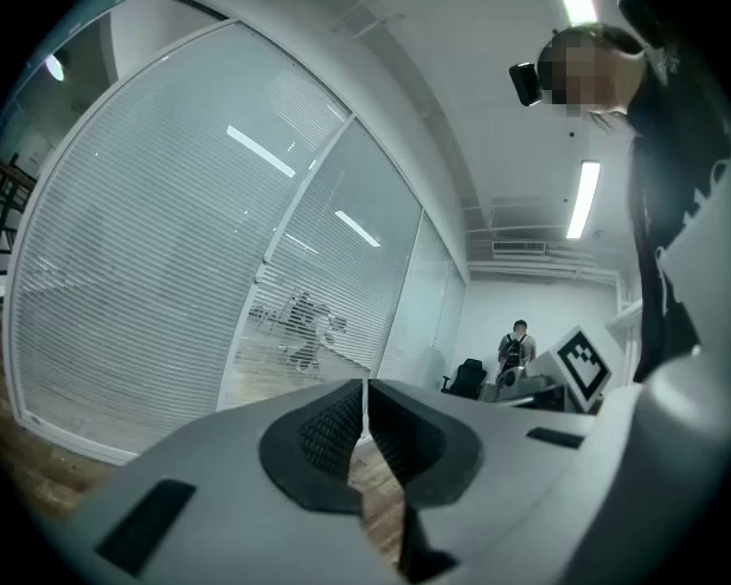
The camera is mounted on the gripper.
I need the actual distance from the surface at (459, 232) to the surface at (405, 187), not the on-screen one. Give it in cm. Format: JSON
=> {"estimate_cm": 196.0}
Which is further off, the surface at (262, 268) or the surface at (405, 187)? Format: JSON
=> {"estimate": "surface at (405, 187)"}
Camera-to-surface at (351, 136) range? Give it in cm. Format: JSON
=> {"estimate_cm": 117.1}
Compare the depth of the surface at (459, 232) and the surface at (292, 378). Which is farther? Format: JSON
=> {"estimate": "surface at (459, 232)"}
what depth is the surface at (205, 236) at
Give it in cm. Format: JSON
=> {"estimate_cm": 64.5}
